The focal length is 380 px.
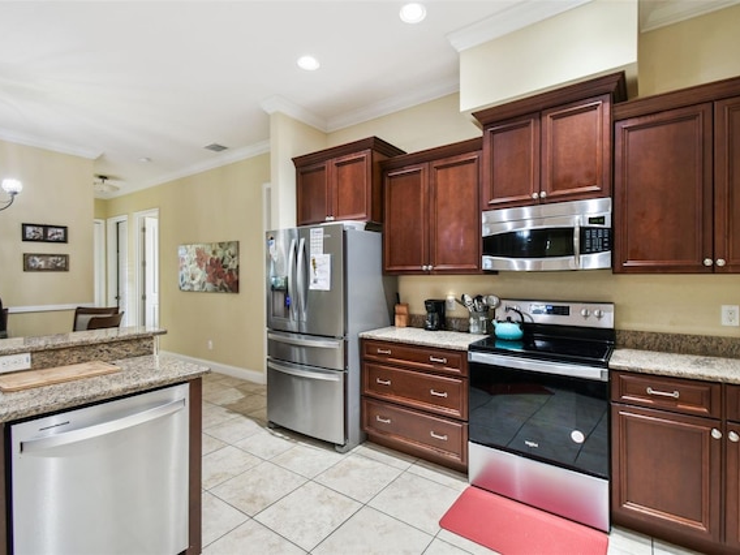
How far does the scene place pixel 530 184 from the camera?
2.40 m

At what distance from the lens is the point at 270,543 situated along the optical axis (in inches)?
76.7

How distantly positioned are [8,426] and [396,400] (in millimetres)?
2117

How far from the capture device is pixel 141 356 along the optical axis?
2.13m

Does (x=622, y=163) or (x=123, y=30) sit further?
(x=123, y=30)

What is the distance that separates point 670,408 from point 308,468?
2.22 meters

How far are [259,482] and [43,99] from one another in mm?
3938

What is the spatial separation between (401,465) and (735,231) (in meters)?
2.41

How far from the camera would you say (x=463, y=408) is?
249cm

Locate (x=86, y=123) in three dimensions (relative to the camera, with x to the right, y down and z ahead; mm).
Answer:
(-3020, -1647, 4109)

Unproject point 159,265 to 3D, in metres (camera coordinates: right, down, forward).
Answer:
(-3.38, -0.20, 6.18)

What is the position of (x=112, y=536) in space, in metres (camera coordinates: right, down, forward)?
(-1.02, 1.02, 1.52)

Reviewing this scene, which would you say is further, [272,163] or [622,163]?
[272,163]

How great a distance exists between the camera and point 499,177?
254 centimetres

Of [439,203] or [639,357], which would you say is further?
[439,203]

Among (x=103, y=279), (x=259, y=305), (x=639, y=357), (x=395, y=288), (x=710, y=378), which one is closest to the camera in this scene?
(x=710, y=378)

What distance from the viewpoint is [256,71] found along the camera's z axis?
3.06 metres

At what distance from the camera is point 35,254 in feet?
15.3

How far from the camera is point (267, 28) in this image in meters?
2.53

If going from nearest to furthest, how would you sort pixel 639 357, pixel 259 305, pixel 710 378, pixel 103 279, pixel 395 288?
1. pixel 710 378
2. pixel 639 357
3. pixel 395 288
4. pixel 259 305
5. pixel 103 279

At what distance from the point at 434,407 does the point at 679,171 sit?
2007 mm

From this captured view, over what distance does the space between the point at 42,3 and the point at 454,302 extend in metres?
3.34

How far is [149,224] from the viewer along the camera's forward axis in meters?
6.68
